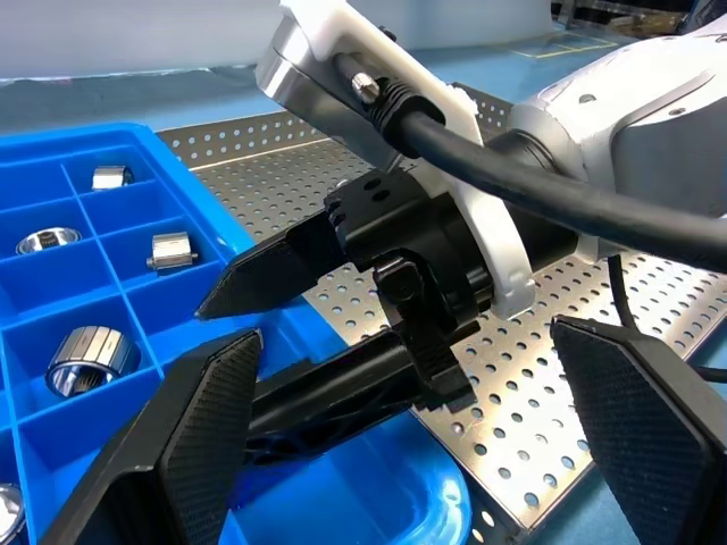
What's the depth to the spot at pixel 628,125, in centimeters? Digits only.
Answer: 12.0
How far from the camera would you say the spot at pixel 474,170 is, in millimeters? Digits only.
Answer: 82
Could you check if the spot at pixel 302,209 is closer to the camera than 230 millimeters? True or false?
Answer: false
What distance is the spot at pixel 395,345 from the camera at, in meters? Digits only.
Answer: 0.129
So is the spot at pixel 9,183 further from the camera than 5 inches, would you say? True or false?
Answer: true
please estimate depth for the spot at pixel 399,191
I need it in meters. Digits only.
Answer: 0.134
